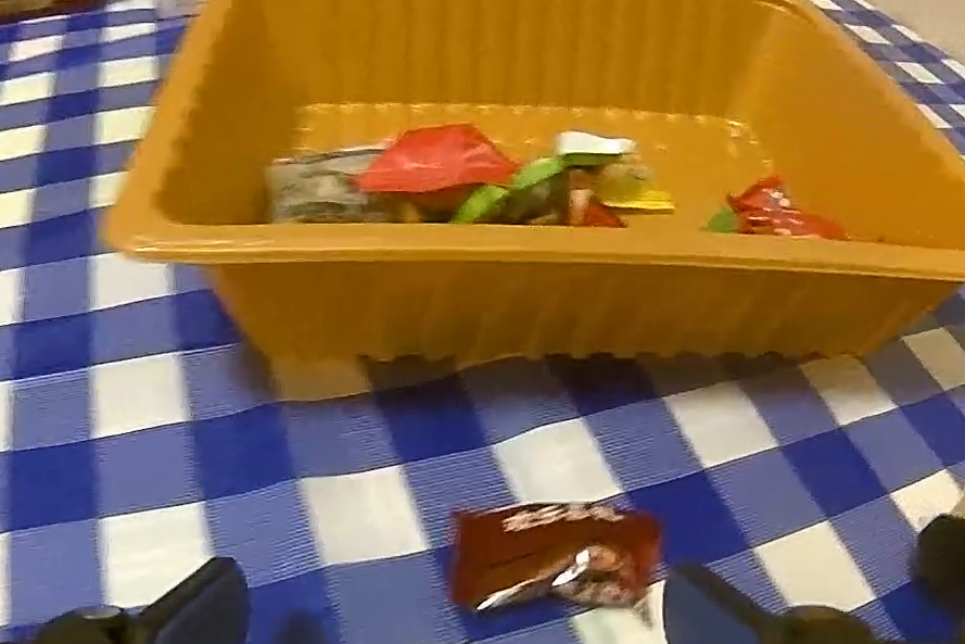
### If you could just squeeze the red-wrapped candy at column 556, row 557 through an opening, would the orange tray at column 567, row 318 make it through that same opening?
[1] no
[2] yes
[1]

### A tally swapped the sizes of the two items. Which item, the orange tray at column 567, row 318 or the red-wrapped candy at column 556, row 557, did it record as the large one?
[1] the red-wrapped candy
[2] the orange tray
[1]

